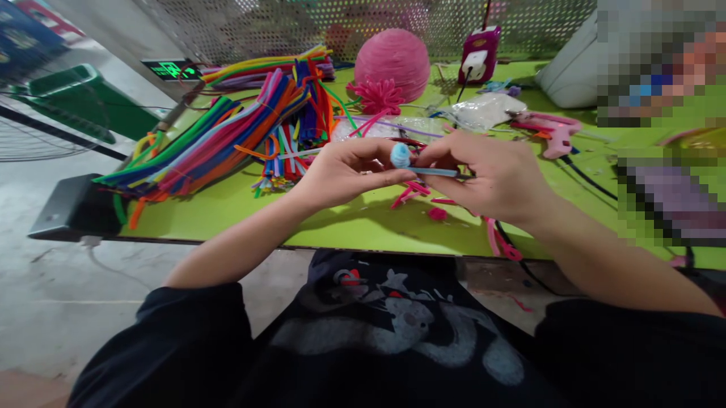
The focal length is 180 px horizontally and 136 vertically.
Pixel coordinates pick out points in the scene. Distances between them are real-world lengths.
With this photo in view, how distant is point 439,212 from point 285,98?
1.138 feet

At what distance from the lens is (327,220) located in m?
0.265

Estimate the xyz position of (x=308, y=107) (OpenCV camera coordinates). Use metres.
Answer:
(-0.108, -0.241, 0.331)

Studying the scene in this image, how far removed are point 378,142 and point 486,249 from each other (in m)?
0.223

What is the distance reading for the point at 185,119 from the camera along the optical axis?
1.373 ft

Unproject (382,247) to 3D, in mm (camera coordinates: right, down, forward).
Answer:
(21, 76, 243)

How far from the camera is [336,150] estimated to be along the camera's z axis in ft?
0.502

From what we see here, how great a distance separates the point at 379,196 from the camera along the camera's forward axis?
28.2 centimetres

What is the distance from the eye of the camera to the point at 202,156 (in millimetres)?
278

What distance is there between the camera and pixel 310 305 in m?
0.208

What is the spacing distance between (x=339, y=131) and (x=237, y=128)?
0.166 metres

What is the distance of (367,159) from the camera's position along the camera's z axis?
20.0cm

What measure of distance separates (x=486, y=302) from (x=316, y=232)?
117.7cm

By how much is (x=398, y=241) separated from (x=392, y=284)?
0.116 m

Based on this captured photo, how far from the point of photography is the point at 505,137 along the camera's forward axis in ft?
1.090

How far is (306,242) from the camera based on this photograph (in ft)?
0.825

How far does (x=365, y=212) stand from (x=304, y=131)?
0.702 ft

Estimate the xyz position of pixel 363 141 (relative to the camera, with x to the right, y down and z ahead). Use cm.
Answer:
(-0.2, -7.4, 15.4)
